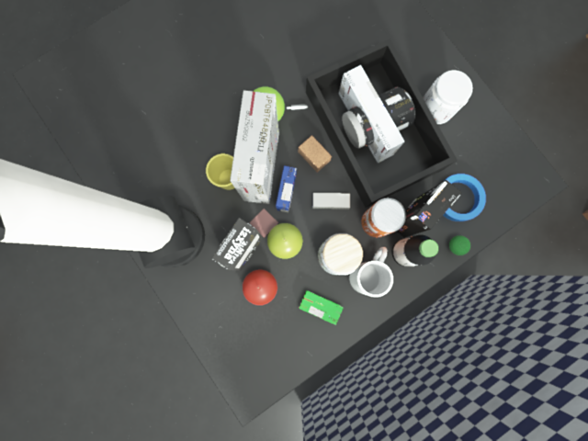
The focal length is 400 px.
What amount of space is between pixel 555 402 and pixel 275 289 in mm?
543

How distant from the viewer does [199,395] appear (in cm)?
168.2

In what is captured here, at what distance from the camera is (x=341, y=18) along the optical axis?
3.142ft

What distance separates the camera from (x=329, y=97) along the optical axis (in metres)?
0.929

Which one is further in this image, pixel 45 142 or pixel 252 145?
pixel 45 142

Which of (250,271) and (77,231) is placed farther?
(250,271)

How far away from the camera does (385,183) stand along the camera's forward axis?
90.3 centimetres

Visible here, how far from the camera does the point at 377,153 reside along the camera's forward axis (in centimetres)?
88.3

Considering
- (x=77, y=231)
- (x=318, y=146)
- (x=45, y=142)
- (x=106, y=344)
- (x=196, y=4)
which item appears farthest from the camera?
(x=45, y=142)

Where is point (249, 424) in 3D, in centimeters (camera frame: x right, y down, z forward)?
(-18.4, 84.3, 166.7)

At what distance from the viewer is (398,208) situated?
0.776m

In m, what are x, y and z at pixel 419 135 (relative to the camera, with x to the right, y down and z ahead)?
(0.285, -0.193, 0.918)

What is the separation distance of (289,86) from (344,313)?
1.731ft

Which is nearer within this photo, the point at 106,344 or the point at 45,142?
the point at 106,344

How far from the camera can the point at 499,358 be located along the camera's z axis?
97.1 centimetres

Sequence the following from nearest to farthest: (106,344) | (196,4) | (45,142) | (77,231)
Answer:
(77,231), (196,4), (106,344), (45,142)

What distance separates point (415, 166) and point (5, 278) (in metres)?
1.767

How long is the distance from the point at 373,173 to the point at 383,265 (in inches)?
9.23

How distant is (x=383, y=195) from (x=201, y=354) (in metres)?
0.507

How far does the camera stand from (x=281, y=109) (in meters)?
0.871

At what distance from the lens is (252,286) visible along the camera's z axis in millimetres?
812

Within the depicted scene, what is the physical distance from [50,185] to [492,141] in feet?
2.879

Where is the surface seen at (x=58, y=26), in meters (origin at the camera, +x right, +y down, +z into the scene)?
(-1.104, -0.910, 1.893)
